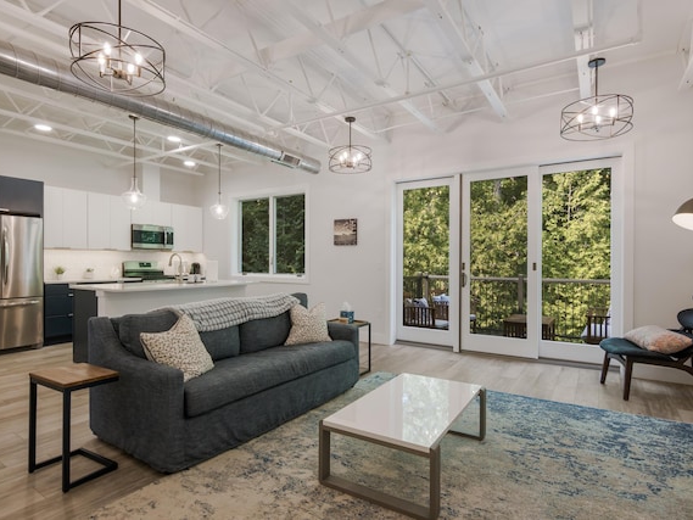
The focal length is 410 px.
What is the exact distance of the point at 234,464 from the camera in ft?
8.10

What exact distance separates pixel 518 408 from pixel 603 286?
2276mm

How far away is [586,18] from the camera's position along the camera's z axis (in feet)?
9.78

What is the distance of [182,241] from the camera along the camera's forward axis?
8.19 meters

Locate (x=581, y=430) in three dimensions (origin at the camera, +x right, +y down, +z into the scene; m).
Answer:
(1.70, 1.23, 2.99)

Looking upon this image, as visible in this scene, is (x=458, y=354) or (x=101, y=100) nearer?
(x=101, y=100)

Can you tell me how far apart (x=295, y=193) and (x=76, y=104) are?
334 centimetres

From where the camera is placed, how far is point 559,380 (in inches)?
167

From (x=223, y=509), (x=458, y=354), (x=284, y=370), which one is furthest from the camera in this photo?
(x=458, y=354)

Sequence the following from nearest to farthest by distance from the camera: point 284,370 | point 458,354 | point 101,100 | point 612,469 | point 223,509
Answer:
point 223,509 < point 612,469 < point 284,370 < point 101,100 < point 458,354

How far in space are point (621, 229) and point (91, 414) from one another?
5.24 meters

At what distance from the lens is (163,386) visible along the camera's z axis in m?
2.33

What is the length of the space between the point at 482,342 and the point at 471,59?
11.4 feet

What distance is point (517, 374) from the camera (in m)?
4.47

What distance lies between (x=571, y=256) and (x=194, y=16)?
15.5 feet

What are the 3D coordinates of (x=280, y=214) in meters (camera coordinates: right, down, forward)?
(-1.22, -0.84, 7.63)

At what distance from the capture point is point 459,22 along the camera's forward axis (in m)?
3.55

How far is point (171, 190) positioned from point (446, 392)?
24.8 ft

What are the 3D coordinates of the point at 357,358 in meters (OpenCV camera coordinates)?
(0.11, 0.95, 3.97)

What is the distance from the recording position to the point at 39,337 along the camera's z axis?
5.67 m

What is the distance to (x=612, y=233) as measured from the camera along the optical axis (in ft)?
15.3

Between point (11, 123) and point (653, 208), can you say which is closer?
point (653, 208)
